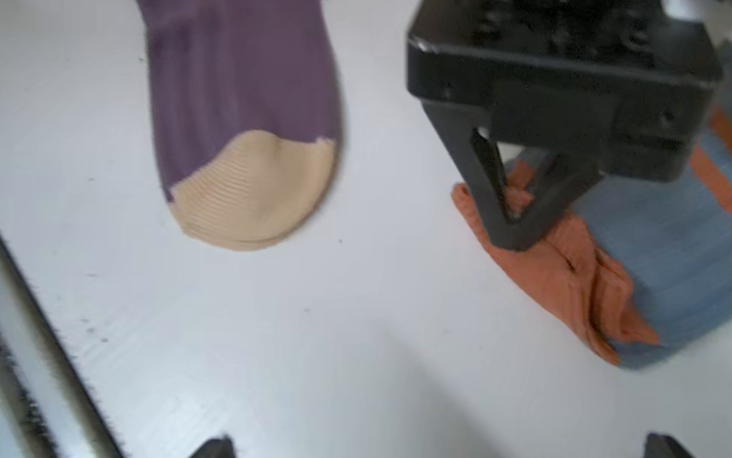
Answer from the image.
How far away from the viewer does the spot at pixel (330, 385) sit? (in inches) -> About 7.7 inches
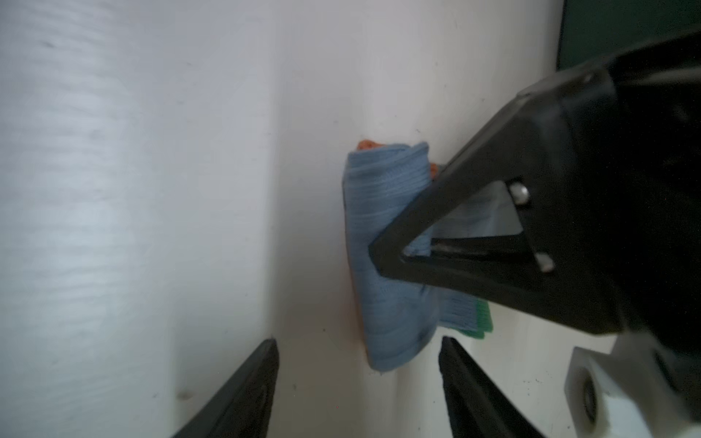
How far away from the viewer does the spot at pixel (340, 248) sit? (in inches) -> About 4.8 inches
